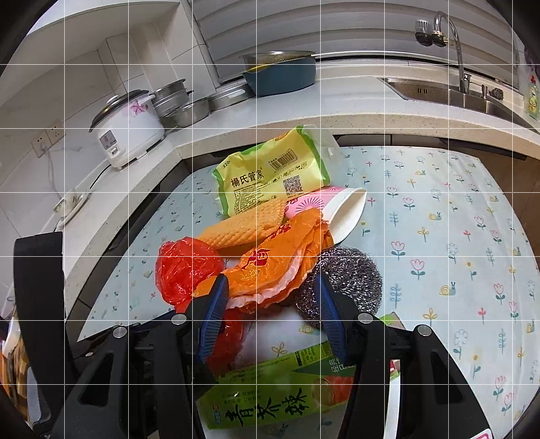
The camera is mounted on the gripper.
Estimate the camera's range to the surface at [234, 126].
roughly 17.1 inches
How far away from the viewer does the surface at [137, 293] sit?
roughly 10.1 inches
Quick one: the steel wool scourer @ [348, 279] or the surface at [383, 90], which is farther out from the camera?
the surface at [383, 90]
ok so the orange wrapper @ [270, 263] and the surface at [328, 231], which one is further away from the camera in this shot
the surface at [328, 231]
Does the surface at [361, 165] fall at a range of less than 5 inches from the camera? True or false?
false
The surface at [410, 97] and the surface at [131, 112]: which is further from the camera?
the surface at [410, 97]
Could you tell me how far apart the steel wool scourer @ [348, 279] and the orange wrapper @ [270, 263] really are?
roughly 2.4 inches
